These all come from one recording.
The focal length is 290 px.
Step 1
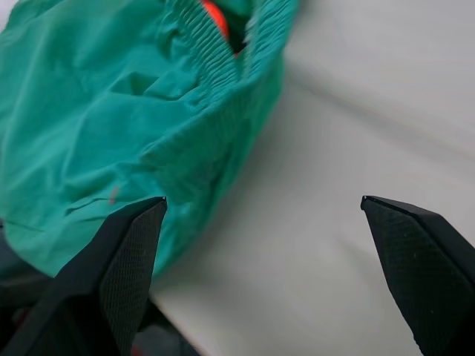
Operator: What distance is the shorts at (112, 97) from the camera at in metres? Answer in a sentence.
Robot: The shorts at (112, 97) sit about 0.165 m away.
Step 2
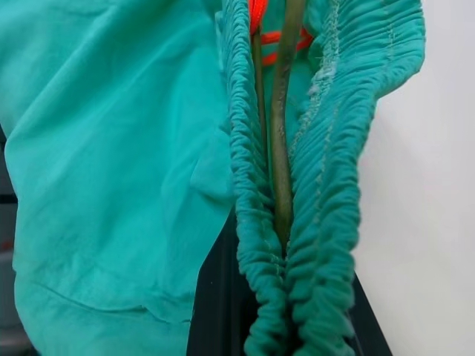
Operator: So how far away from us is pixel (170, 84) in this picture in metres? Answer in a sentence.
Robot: That's 0.143 m.
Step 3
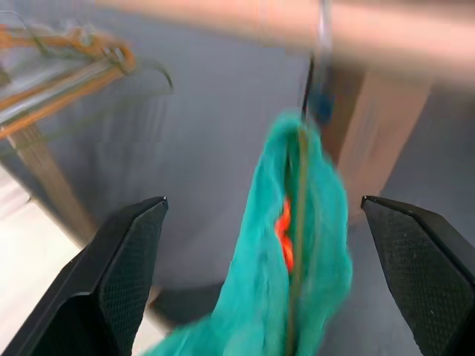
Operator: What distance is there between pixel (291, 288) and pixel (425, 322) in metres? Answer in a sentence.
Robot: They're about 0.056 m apart.
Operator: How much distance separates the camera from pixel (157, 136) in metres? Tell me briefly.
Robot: Close to 0.677 m.
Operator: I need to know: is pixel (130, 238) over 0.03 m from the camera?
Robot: Yes
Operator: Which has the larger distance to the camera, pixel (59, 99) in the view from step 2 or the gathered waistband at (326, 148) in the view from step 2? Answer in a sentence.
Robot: The farther one is pixel (59, 99) in the view from step 2.
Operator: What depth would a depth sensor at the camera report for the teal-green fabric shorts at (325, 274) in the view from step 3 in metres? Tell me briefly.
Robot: Somewhere near 0.116 m.
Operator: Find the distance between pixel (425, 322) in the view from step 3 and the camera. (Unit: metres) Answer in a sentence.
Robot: Pixel (425, 322) in the view from step 3 sits about 0.073 m away.
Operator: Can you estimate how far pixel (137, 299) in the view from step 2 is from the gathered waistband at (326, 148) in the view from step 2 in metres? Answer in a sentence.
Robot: That's roughly 0.094 m.
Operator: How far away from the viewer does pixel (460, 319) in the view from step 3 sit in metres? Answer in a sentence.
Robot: The depth is 0.062 m.
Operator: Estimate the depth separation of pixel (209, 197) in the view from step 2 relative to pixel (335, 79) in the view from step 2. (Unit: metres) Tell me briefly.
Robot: 0.033 m behind.
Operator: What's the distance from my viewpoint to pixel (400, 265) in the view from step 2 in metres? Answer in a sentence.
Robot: Its depth is about 0.176 m.
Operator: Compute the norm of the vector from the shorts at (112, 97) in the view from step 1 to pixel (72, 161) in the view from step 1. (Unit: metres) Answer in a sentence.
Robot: They're about 0.042 m apart.
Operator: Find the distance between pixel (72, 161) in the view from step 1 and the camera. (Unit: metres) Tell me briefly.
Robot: 0.162 m, roughly.
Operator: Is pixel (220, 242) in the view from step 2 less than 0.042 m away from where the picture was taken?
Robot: No
